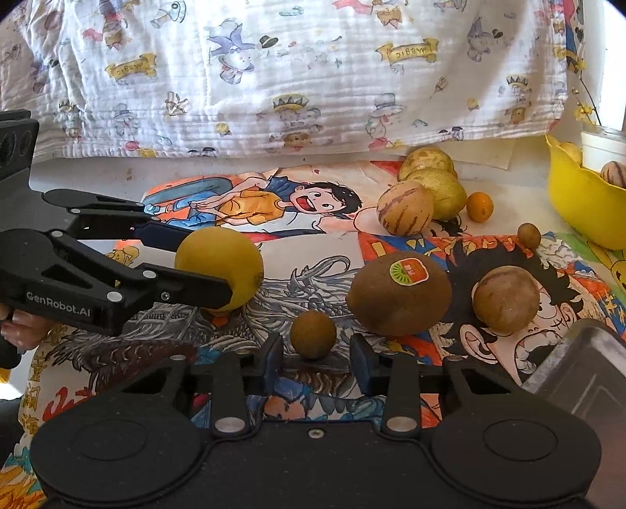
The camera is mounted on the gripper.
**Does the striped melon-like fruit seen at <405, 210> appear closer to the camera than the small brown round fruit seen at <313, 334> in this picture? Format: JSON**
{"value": false}

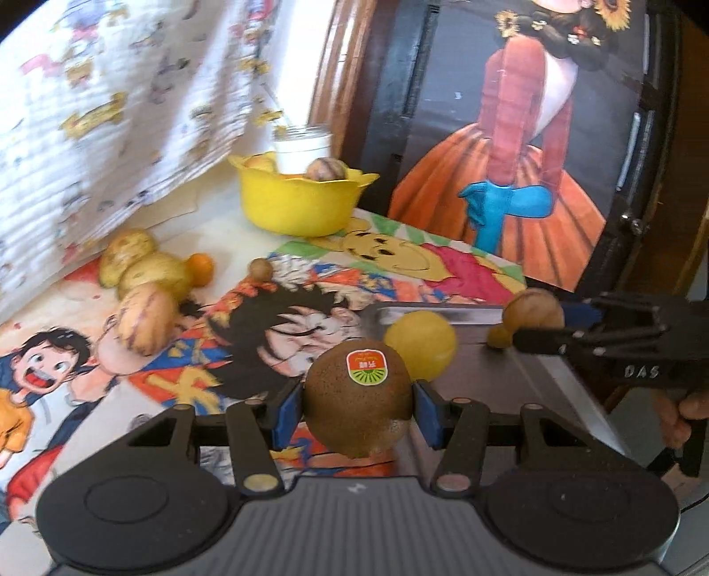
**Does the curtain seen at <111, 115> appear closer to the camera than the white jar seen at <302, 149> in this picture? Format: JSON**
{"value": true}

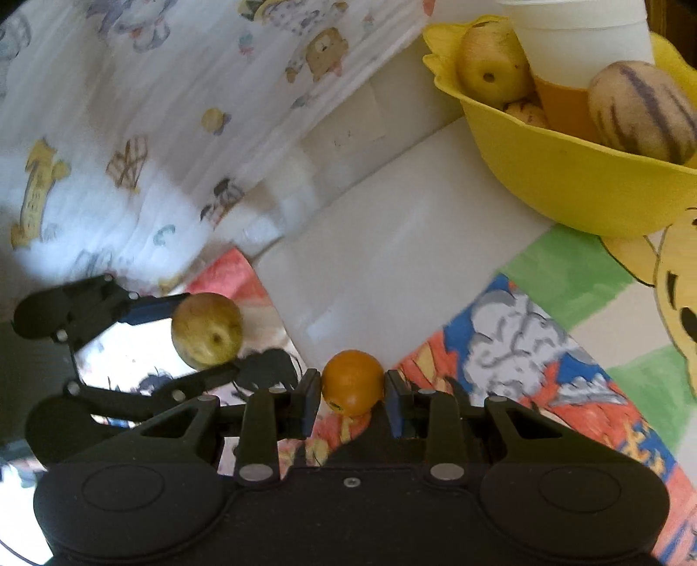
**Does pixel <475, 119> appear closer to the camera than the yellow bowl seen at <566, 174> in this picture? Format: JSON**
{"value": false}

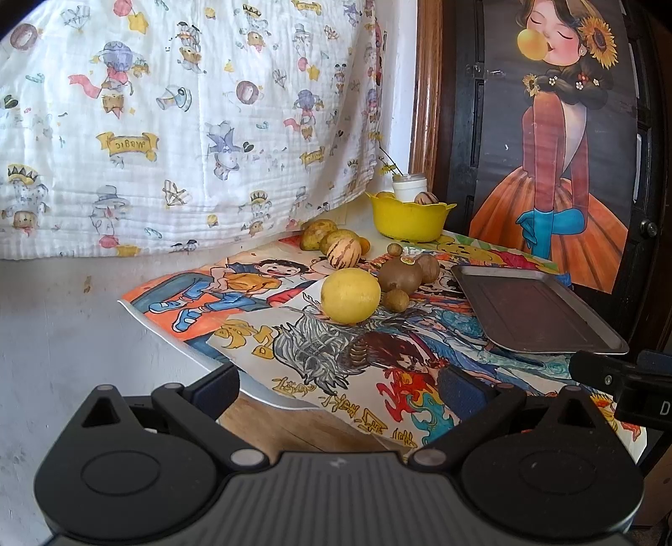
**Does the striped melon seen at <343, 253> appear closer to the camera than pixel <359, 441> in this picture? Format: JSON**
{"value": false}

